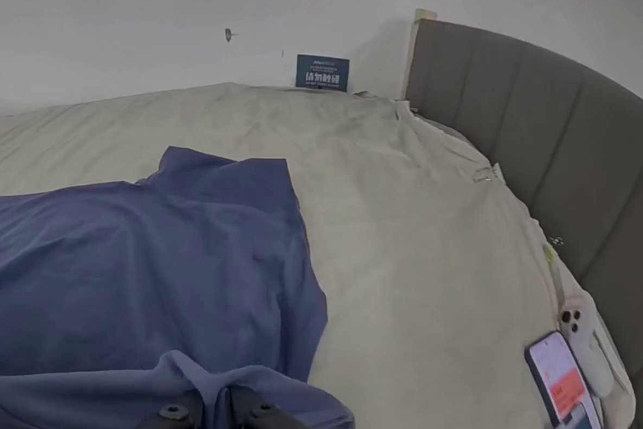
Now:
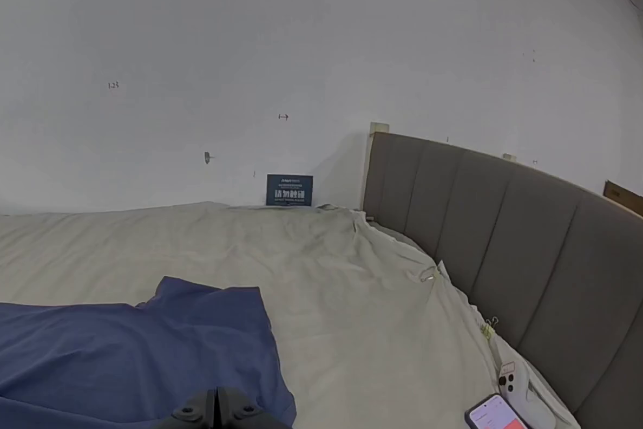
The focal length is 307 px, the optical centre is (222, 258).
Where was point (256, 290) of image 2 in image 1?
[281, 162]
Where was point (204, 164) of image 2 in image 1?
[224, 42]
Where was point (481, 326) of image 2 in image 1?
[543, 245]
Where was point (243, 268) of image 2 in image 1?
[267, 144]
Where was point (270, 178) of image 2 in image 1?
[301, 59]
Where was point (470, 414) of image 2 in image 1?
[531, 350]
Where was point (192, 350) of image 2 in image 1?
[199, 231]
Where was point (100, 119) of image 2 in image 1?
[105, 1]
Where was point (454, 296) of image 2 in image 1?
[514, 204]
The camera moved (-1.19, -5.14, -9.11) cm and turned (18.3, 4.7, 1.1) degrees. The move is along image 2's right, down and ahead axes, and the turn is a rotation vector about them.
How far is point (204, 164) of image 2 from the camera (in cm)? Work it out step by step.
Match in image 1: (224, 42)
Lens distortion: too large to triangulate
Depth ≈ 109.4 cm
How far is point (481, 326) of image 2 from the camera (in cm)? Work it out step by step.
Match in image 1: (543, 245)
Lens distortion: too large to triangulate
Depth ≈ 40.3 cm
